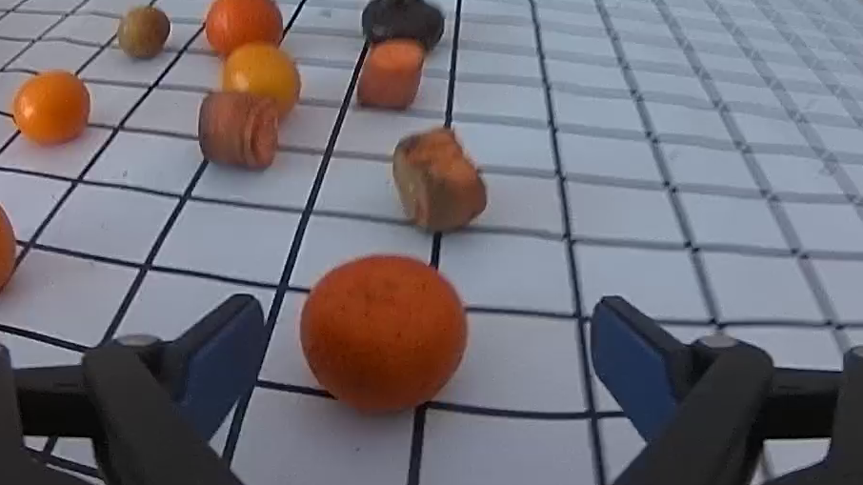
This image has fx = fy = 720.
width of the browned carrot chunk located at 438,183? -> Approximately 2.9 centimetres.
Given the browned carrot chunk located at 438,183 and the small brown fruit located at 142,28, return the one closer to the camera. -> The browned carrot chunk is nearer the lens.
